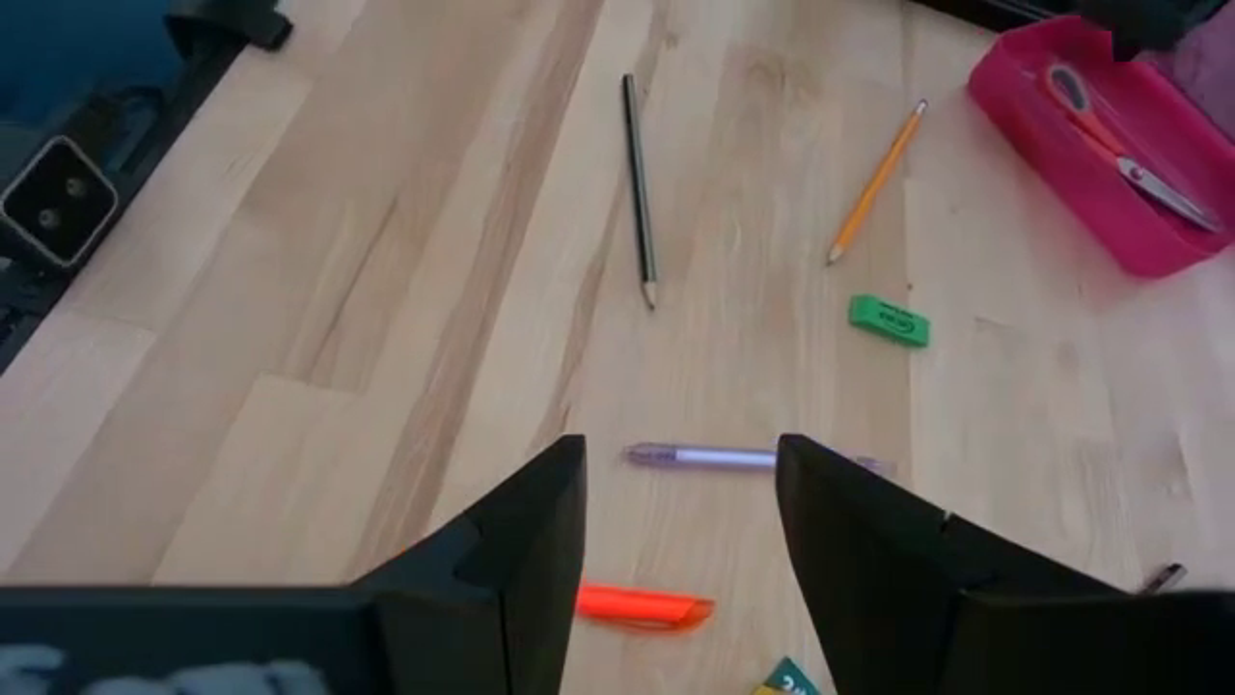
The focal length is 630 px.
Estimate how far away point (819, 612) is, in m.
0.089
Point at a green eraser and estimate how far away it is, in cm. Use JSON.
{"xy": [877, 317], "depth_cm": 36.5}
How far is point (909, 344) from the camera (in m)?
0.369
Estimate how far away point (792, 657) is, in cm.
27.9
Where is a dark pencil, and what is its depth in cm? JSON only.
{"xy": [628, 78], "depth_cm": 40.8}
